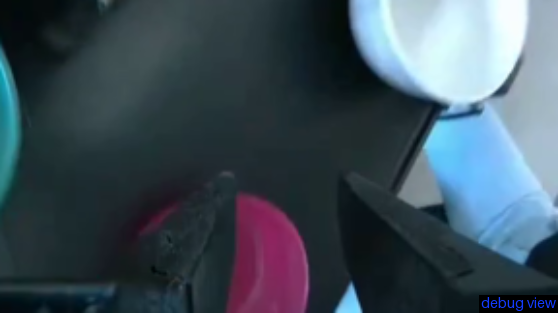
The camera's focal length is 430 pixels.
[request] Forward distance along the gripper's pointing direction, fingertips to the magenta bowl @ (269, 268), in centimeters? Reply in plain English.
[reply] Something like 14.4 cm.
